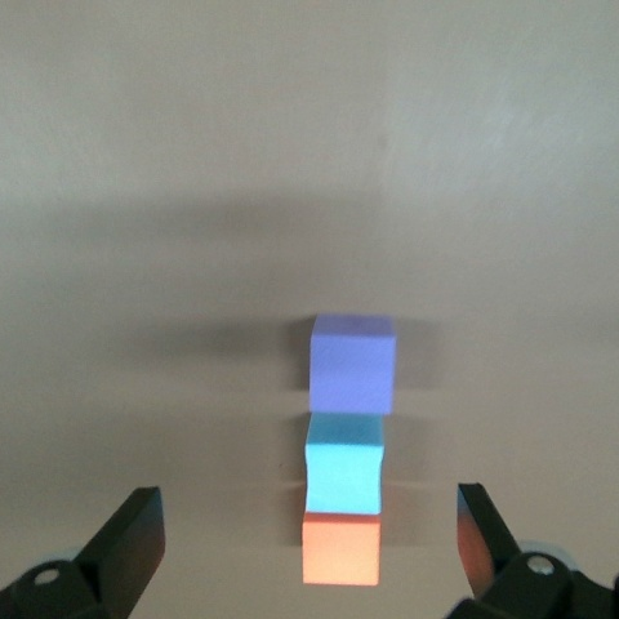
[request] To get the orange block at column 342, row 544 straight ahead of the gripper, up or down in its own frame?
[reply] It's down.
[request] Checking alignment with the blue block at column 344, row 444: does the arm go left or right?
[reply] Confirmed: right.
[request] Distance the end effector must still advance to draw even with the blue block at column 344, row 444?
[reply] Roughly 21.9 centimeters.
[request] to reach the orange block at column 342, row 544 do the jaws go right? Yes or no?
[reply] yes
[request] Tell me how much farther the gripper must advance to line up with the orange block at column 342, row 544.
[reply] About 22.7 centimeters, forward only.
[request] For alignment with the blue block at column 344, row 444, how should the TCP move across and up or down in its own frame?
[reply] It's 1.4 centimeters right and 7.0 centimeters down in the gripper's frame.
